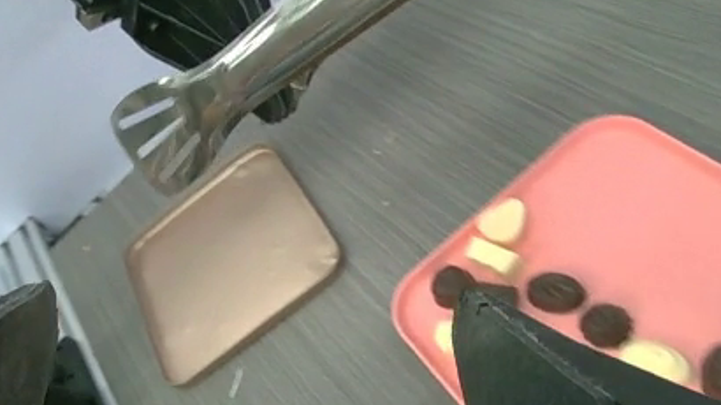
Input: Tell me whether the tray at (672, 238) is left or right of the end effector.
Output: right
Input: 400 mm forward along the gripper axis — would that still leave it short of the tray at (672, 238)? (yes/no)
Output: No.
